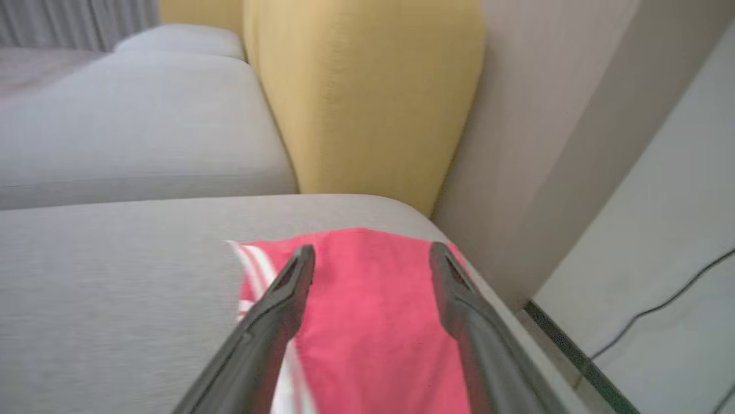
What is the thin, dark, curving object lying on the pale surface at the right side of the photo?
A cable or cord
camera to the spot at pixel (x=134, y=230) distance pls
28.5 centimetres.
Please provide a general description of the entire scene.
The photo shows a grey upholstered sofa with a yellow upright section, standing beside a beige wall. A red cloth with white stripes along one edge lies on the near corner of the seat, between two dark gripper fingers. A dark cord runs across a pale surface at the right.
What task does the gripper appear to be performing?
It appears to be handling or preparing to pick up a piece of fabric from the sofa.
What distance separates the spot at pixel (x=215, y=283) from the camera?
24.7 centimetres.
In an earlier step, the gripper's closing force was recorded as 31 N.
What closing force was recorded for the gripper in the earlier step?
The recorded closing force was 31 N.
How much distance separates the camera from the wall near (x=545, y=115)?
43.7 centimetres.
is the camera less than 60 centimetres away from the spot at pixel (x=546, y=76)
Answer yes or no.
Yes.
